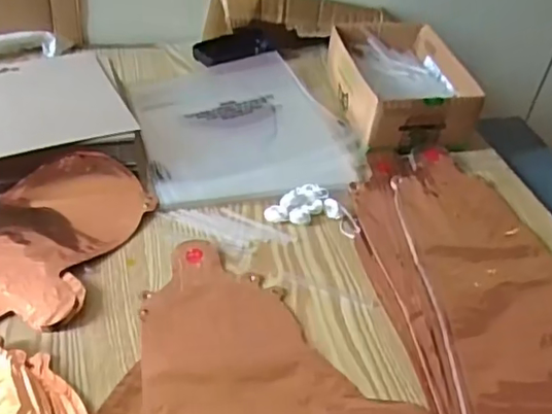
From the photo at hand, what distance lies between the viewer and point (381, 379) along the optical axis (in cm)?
45.1

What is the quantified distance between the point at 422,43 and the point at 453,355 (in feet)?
1.50

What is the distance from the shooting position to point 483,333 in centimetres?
48.9

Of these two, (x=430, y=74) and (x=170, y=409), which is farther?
(x=430, y=74)

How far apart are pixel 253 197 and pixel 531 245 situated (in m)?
0.26

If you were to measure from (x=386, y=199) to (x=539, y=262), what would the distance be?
148mm

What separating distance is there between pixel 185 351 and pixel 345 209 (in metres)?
0.22

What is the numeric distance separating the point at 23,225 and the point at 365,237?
1.040 feet

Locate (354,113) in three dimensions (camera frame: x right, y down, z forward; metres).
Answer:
(0.091, -0.107, 0.704)

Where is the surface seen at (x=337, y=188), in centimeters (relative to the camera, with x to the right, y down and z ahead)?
(6.2, -1.8, 62.4)

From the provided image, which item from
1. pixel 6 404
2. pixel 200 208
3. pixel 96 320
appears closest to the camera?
pixel 6 404

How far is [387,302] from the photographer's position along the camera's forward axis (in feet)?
1.68

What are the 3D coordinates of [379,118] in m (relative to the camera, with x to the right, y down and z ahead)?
(0.109, -0.093, 0.646)

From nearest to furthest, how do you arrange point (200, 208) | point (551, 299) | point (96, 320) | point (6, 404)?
point (6, 404), point (96, 320), point (551, 299), point (200, 208)

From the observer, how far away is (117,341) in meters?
0.46

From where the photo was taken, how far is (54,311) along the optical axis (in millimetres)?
458

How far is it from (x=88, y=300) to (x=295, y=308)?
0.17 metres

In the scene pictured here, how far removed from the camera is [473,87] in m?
0.70

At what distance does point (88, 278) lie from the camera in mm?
500

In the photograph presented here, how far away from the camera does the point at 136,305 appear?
1.589ft

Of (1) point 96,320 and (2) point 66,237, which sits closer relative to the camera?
(1) point 96,320

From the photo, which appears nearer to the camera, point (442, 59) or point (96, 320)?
point (96, 320)

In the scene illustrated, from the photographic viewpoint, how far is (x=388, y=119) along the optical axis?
0.65 m
